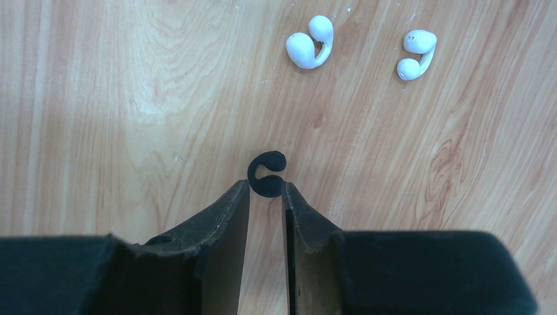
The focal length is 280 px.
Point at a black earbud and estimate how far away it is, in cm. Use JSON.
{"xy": [265, 186], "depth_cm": 17.2}
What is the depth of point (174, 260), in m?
0.05
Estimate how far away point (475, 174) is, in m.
0.21
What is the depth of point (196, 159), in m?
0.16
